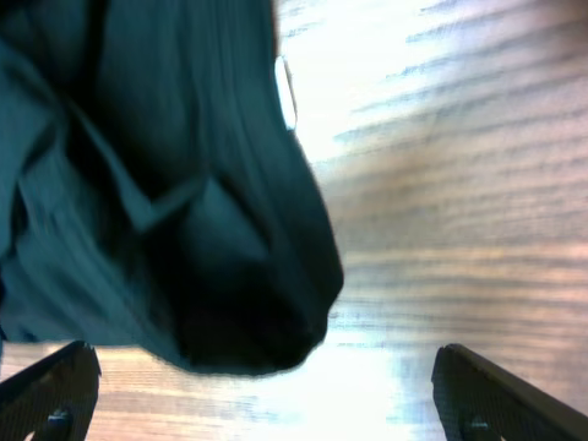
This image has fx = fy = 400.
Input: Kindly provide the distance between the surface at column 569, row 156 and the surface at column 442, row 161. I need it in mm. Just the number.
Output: 44
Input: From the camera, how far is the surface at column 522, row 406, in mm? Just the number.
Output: 66
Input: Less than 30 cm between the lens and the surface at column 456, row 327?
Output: Yep
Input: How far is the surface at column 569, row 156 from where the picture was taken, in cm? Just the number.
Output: 15.7
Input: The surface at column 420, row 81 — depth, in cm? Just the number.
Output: 16.0
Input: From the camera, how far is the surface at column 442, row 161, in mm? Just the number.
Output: 165
